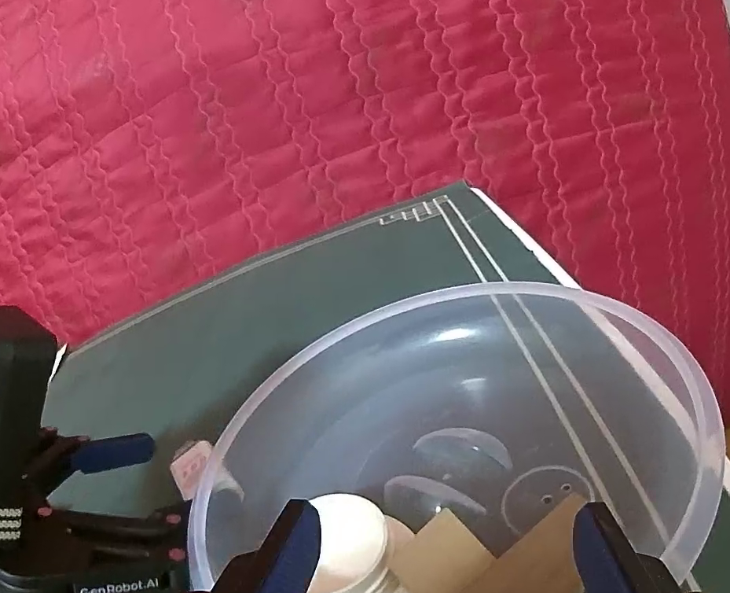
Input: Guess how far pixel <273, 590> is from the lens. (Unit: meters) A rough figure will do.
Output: Depth: 0.08 meters.
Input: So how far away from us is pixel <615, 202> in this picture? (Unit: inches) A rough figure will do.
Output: Estimated at 25 inches.
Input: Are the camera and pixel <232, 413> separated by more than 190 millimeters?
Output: yes
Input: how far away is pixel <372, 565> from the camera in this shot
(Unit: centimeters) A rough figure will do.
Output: Somewhere near 15 centimeters.
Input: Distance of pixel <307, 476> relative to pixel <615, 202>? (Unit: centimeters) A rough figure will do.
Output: That's roughly 61 centimeters.
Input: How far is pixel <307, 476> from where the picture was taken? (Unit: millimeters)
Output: 234 millimeters from the camera.
